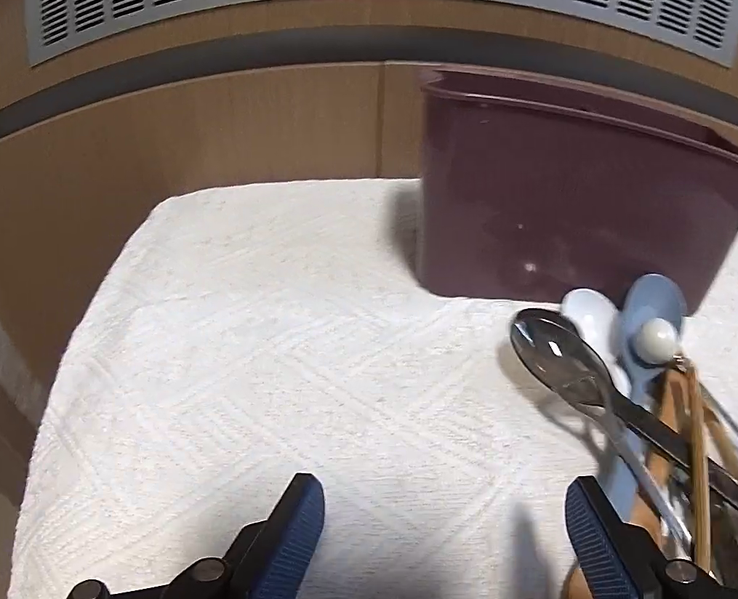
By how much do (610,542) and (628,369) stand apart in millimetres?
129

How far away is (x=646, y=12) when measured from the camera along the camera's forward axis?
0.792 ft

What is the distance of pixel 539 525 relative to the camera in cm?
13.4

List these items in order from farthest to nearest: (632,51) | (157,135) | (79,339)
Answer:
(157,135), (632,51), (79,339)

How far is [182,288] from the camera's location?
0.784ft

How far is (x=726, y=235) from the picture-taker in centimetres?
18.3

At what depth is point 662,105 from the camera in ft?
0.951

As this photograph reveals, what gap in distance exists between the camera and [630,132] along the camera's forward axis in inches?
6.31

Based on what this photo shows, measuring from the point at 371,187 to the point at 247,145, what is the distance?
0.350 ft

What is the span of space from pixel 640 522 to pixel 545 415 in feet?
0.204

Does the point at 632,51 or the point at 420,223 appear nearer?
the point at 420,223

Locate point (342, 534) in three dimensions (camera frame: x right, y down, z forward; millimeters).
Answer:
(-11, 79, 137)

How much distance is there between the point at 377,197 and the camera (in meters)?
0.318

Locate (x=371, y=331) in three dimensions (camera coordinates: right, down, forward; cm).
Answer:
(0.1, 1.5, 21.2)

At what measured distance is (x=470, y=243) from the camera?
20.8 cm

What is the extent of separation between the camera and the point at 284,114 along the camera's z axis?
318mm

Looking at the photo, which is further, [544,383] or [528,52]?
[528,52]

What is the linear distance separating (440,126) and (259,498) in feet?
0.532

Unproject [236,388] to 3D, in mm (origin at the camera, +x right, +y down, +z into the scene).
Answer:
(-58, 37, 186)

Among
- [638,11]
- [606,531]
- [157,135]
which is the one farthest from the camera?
[157,135]

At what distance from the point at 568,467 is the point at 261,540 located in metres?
0.124

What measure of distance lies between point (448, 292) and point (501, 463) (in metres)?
0.098

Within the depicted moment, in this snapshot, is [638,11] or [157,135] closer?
[638,11]
